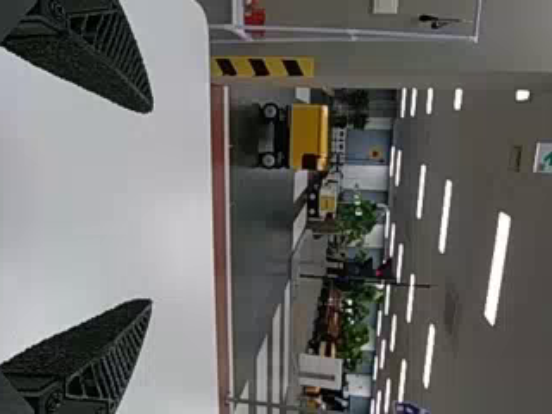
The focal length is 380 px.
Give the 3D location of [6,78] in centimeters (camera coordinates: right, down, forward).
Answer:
(-18.1, -8.6, 26.0)

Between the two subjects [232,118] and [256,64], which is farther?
[232,118]

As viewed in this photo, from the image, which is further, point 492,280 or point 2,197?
point 492,280

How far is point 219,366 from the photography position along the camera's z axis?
10.423 feet

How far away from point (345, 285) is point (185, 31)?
7.978 metres

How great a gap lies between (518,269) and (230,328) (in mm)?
2853

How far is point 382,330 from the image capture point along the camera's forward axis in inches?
307.55

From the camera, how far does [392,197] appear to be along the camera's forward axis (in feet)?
24.937

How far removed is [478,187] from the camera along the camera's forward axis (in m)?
4.764

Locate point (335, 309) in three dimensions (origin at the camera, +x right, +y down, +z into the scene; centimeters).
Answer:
(131.3, 224.7, 811.9)

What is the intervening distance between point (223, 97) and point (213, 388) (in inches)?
103.74

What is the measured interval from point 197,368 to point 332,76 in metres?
1.811

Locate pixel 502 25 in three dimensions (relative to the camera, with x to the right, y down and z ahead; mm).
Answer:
(1132, -910, 1773)

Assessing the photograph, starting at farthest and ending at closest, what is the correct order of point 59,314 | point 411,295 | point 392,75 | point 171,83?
point 411,295 > point 392,75 > point 171,83 > point 59,314

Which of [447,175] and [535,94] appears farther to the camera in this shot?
[447,175]

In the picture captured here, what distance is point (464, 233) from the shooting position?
17.193ft

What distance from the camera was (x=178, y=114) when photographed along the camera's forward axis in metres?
0.505

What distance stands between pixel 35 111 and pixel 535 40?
86.97 inches

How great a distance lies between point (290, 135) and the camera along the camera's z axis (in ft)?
13.452

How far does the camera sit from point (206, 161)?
1.989 feet

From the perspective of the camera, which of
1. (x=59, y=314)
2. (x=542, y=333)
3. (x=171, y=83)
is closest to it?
(x=59, y=314)

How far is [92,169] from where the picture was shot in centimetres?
34.8

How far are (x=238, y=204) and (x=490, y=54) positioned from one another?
7.706 ft
